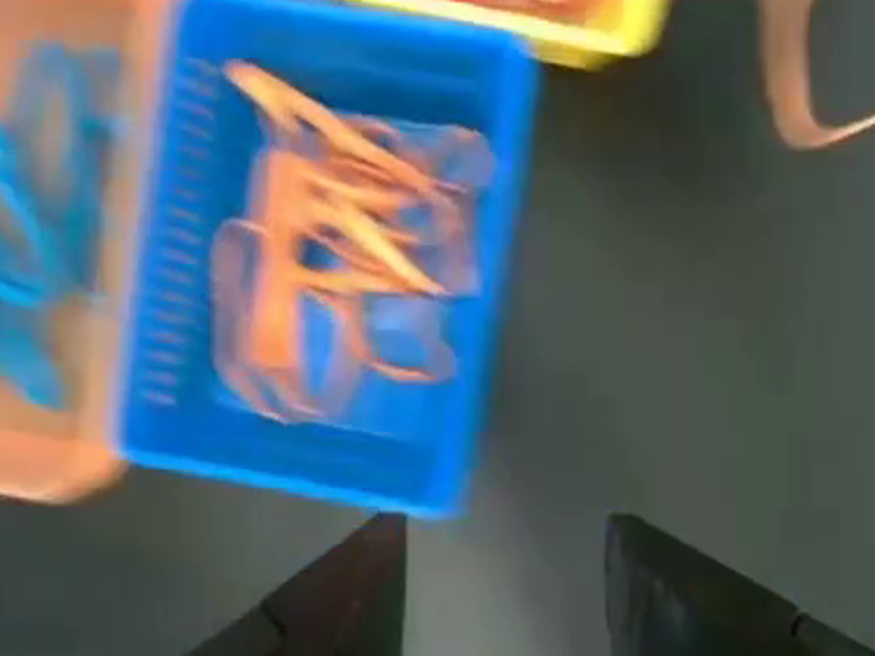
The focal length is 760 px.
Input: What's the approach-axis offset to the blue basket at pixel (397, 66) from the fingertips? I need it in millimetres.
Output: Around 181 mm forward.
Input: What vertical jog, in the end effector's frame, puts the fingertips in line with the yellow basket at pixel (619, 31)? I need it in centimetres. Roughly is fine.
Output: You'd move 9 cm up.
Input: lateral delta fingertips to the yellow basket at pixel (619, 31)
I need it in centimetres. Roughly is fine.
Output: It comes to 4 cm to the right.
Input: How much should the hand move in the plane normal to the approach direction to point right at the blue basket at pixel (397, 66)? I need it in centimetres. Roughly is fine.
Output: The gripper should go 3 cm to the left and 8 cm up.
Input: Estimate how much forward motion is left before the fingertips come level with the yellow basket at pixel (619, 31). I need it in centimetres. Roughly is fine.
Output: The yellow basket at pixel (619, 31): 16 cm.
